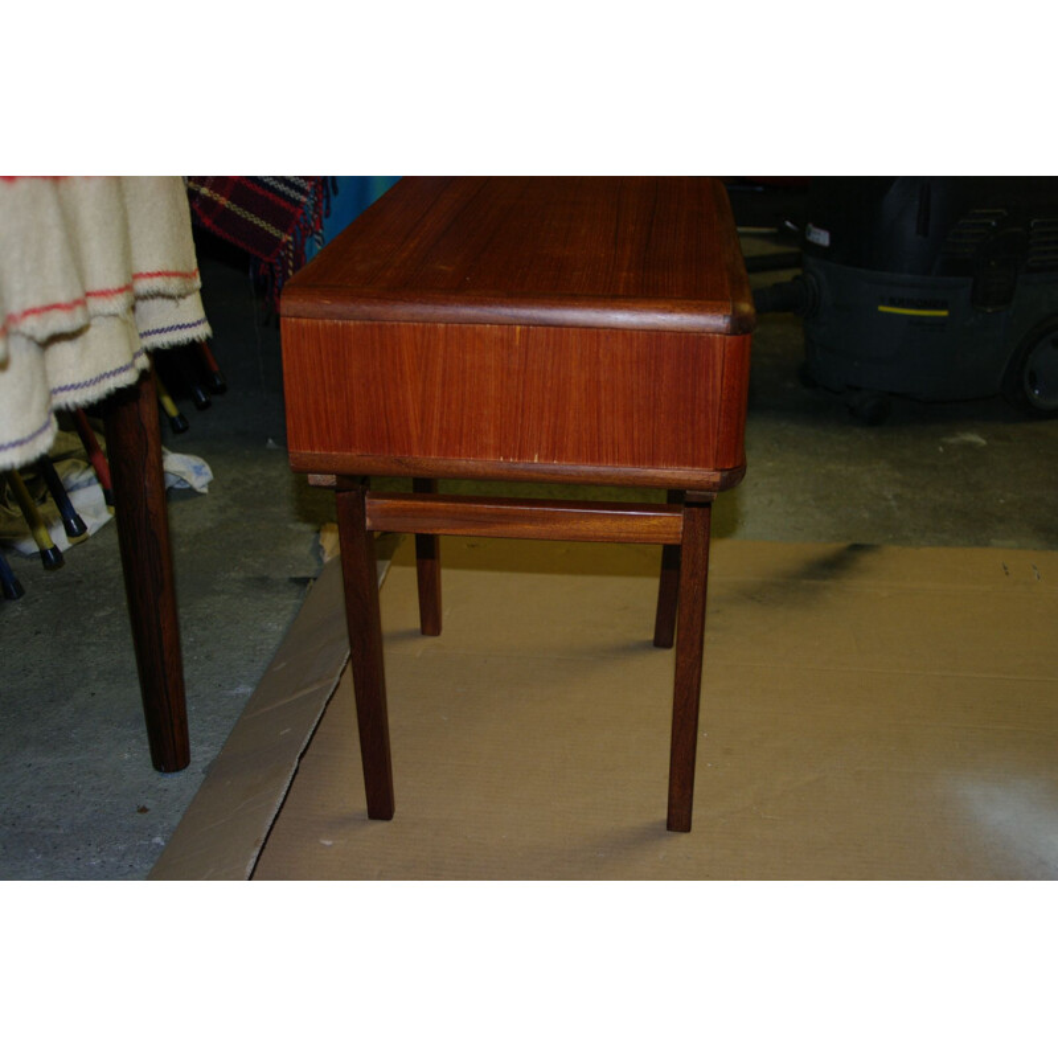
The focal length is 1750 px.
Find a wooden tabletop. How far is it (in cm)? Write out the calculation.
Position in the image: (536, 257)
Endpoints: (286, 288), (738, 253)
Size in pixels = sqrt((738 - 286)^2 + (288 - 253)^2) = 453 px
True size: about 42.0 cm
Depth = focal length * true size / size in pixels = 1750 * 42.0 / 453 = 162.3 cm
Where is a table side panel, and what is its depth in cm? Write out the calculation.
Position in the image: (516, 393)
Endpoints: (286, 385), (742, 405)
Size in pixels = sqrt((742 - 286)^2 + (405 - 385)^2) = 456 px
True size: about 40.4 cm
Depth = focal length * true size / size in pixels = 1750 * 40.4 / 456 = 155.0 cm
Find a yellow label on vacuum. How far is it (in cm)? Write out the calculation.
Position in the image: (914, 311)
Endpoints: (878, 308), (947, 312)
Size in pixels = sqrt((947 - 878)^2 + (312 - 308)^2) = 69 px
True size: about 11.3 cm
Depth = focal length * true size / size in pixels = 1750 * 11.3 / 69 = 286.6 cm
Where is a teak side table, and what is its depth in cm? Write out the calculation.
Position in the image: (524, 389)
Endpoints: (386, 817), (571, 177)
Size in pixels = sqrt((571 - 386)^2 + (817 - 177)^2) = 666 px
True size: about 59.7 cm
Depth = focal length * true size / size in pixels = 1750 * 59.7 / 666 = 156.9 cm
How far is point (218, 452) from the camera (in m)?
2.918
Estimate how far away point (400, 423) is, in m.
1.577
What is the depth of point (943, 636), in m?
2.163
